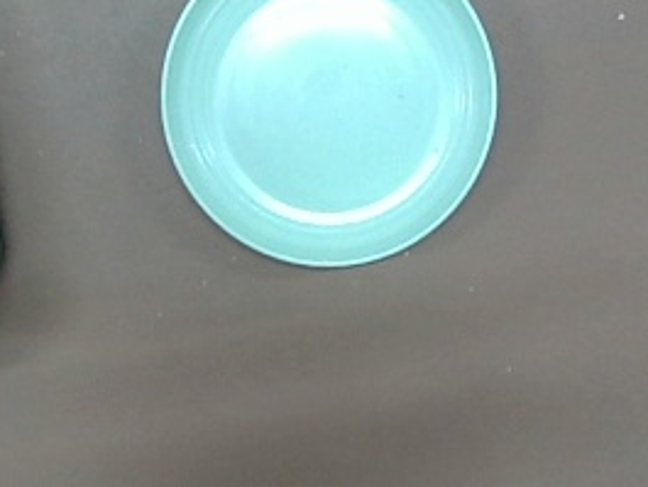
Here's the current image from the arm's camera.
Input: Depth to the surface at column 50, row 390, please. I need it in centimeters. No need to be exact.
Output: Its depth is about 61 centimeters.
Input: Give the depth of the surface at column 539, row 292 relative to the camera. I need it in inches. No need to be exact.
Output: 24 inches or so.
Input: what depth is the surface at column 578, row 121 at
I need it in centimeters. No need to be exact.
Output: Roughly 59 centimeters.
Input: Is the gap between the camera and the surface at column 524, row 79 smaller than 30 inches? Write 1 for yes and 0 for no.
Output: 1
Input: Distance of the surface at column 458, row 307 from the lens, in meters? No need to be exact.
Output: 0.61 meters from the camera.
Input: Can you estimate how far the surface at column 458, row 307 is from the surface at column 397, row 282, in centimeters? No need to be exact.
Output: About 4 centimeters, straight-line.
